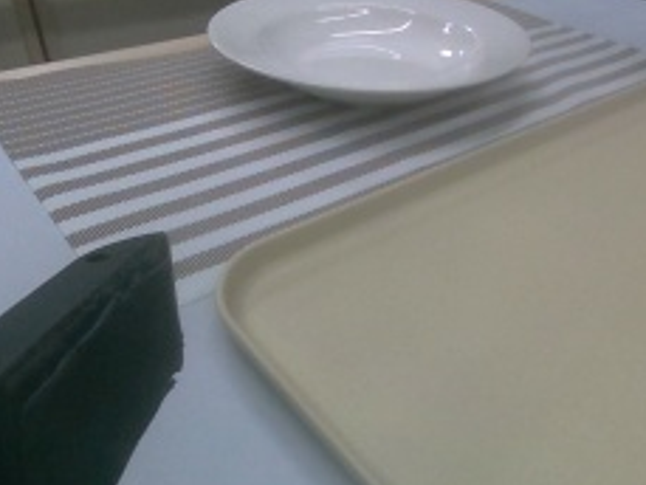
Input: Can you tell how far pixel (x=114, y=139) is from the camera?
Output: 35.4 centimetres
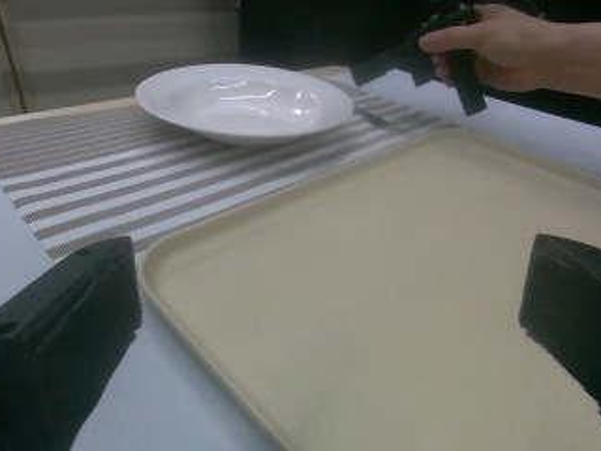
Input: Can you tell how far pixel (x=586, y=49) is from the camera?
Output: 37.5 centimetres
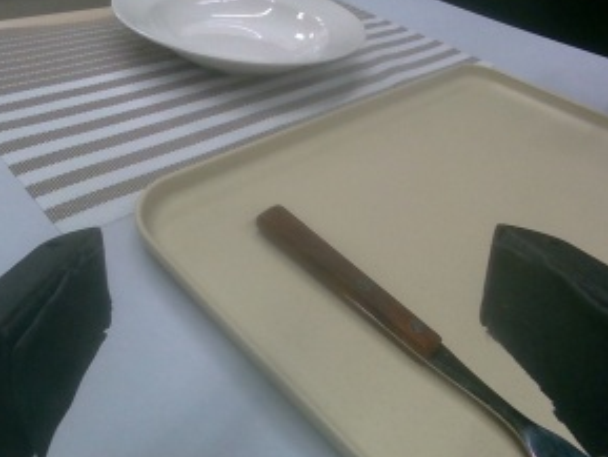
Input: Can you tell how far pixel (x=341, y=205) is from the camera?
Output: 26.2 centimetres
